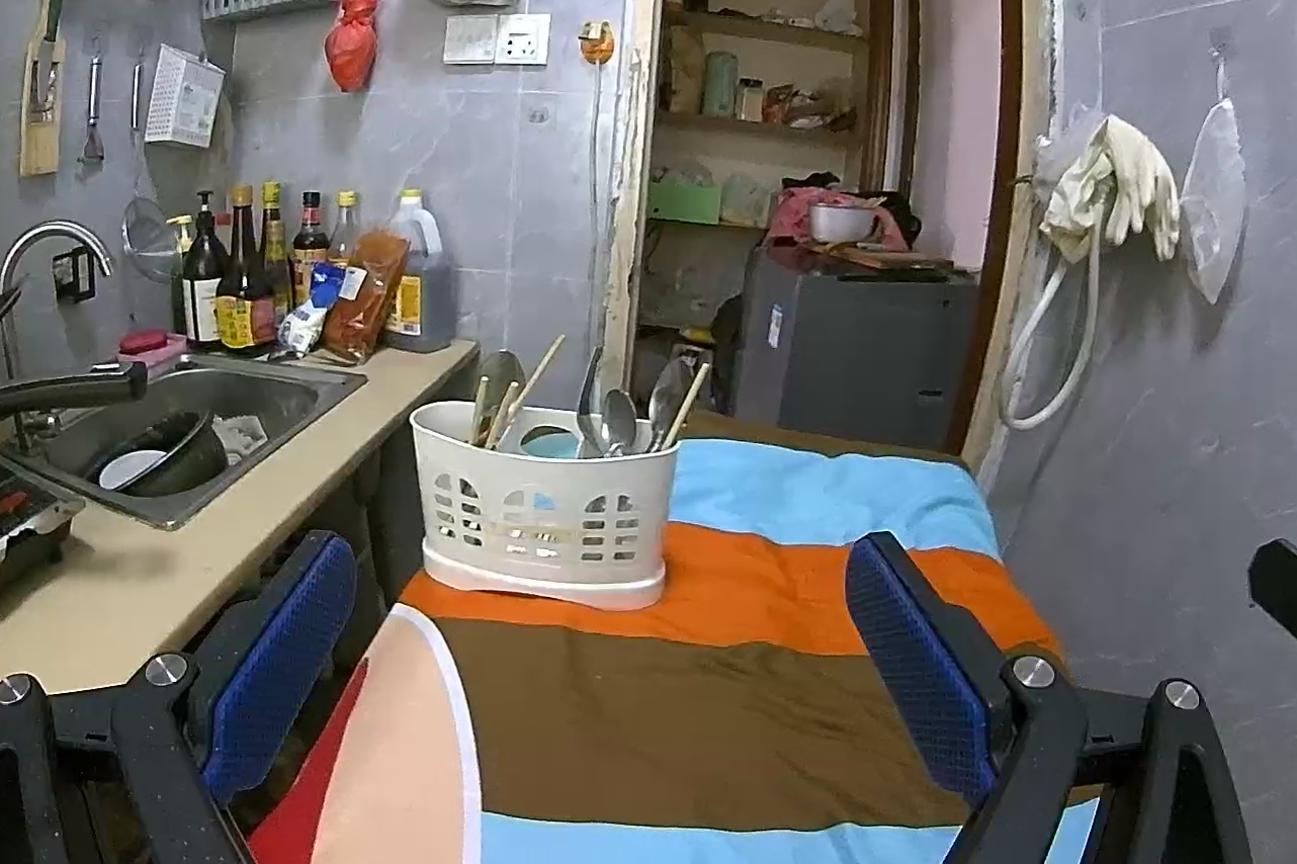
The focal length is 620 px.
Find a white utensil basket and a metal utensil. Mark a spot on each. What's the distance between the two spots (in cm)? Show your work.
White utensil basket: at (509, 520), depth: about 41.3 cm
Metal utensil: at (616, 406), depth: about 44.3 cm
Offset across the image: about 10.6 cm
Depth offset = 44.3 - 41.3 = 3.0 cm
Total distance = sqrt(offset across the image^2 + depth offset^2) = sqrt(10.6^2 + 3.0^2) = 11.0 cm
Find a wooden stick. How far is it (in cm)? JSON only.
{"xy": [678, 424], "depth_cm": 41.5}
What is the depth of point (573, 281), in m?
1.000
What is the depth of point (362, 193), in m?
0.990
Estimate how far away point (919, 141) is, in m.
1.766
